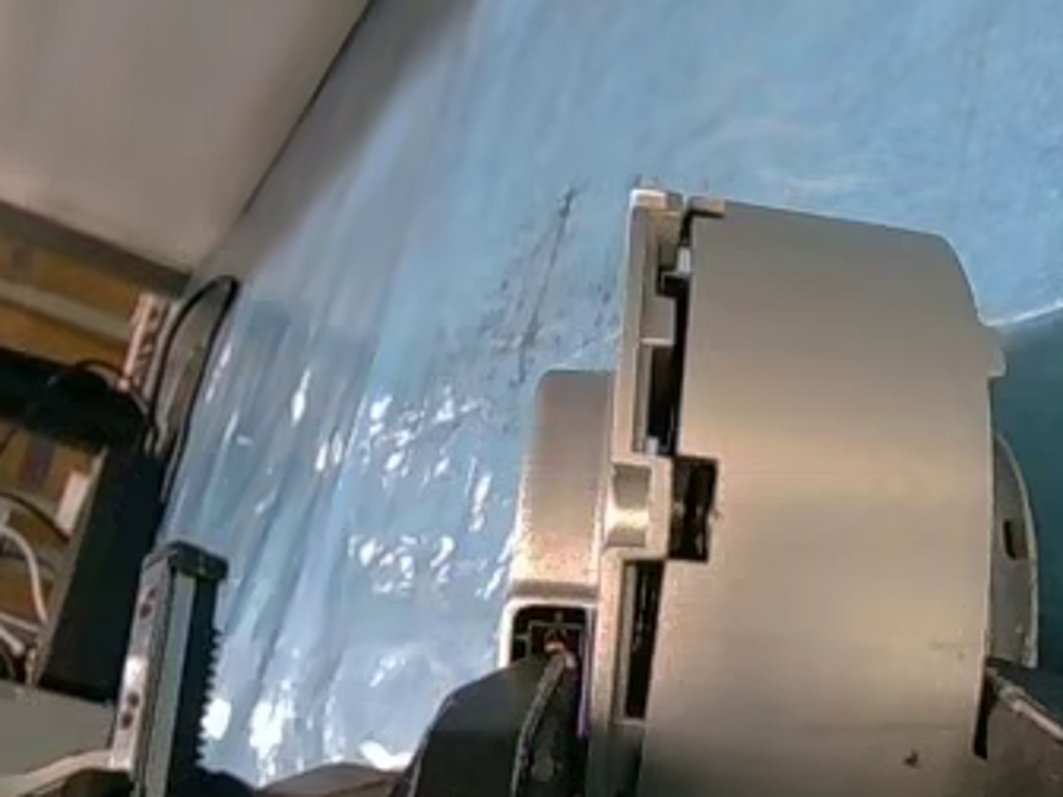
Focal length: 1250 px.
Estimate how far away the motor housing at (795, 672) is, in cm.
9.6
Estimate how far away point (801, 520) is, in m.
0.093
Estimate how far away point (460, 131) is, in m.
0.440
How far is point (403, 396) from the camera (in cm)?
39.0
